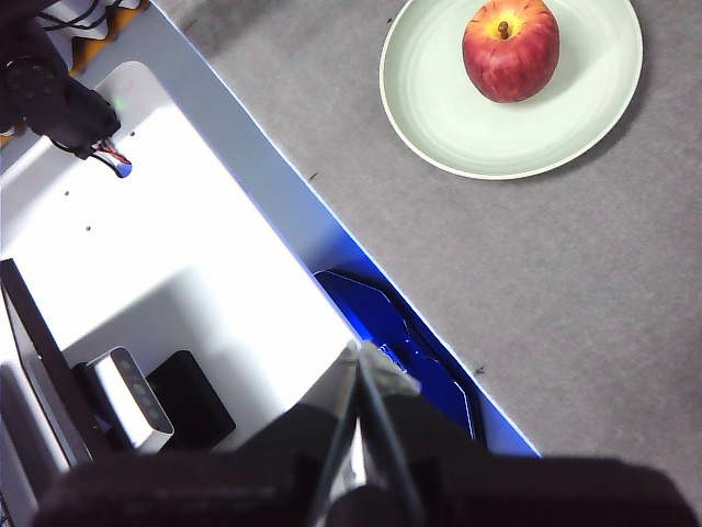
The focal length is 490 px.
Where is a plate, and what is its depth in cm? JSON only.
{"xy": [439, 110], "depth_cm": 42.6}
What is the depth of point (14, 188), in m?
0.532
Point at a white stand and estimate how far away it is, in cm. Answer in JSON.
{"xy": [166, 286], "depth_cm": 46.1}
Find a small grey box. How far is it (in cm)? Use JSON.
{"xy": [129, 399], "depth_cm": 32.2}
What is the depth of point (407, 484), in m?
0.074
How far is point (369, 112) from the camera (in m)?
0.445
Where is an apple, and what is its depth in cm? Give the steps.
Pixel: (510, 49)
Endpoints: (462, 51), (558, 51)
Size in pixels = 558 - 462 = 96 px
Real size ≈ 6.7 cm
Distance from the camera = focal length × real size / size in pixels = 490 × 6.7 / 96 = 34.2 cm
